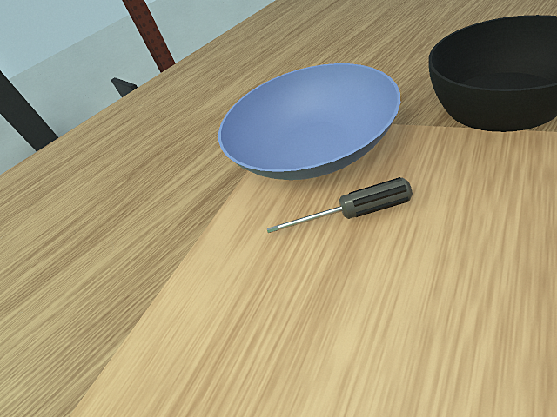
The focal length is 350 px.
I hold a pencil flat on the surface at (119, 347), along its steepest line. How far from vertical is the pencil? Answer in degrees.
84 deg
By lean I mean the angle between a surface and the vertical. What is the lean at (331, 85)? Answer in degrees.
40 deg
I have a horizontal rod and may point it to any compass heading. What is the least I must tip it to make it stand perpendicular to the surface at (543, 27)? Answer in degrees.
8 deg
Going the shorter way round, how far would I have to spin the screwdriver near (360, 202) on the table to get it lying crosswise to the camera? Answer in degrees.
9 deg
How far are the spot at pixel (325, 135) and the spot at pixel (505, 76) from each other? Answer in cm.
21 cm
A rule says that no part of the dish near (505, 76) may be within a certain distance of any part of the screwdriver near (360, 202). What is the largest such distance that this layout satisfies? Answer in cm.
9 cm
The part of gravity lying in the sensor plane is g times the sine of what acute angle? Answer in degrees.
46 deg
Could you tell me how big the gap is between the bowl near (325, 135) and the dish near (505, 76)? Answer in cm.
3 cm
